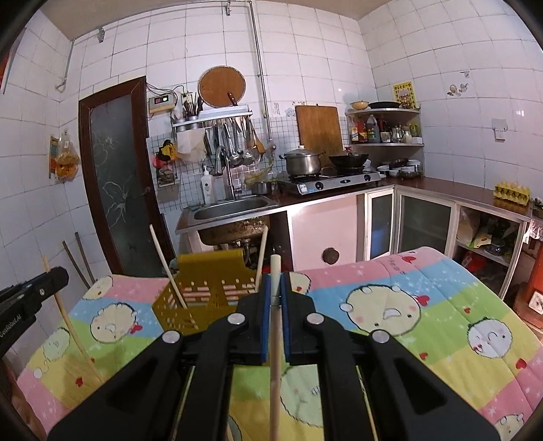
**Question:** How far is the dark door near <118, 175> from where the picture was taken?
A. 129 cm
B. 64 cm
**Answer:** A

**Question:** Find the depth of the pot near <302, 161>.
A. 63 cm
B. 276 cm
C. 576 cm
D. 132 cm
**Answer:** D

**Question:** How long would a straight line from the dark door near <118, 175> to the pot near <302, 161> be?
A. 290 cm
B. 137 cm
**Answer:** B

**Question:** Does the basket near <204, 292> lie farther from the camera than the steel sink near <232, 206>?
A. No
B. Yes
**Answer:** A

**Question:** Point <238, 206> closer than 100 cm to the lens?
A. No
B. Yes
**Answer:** A

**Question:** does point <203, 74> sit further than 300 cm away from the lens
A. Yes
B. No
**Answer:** B

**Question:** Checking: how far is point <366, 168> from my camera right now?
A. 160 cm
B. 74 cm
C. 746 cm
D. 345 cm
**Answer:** A

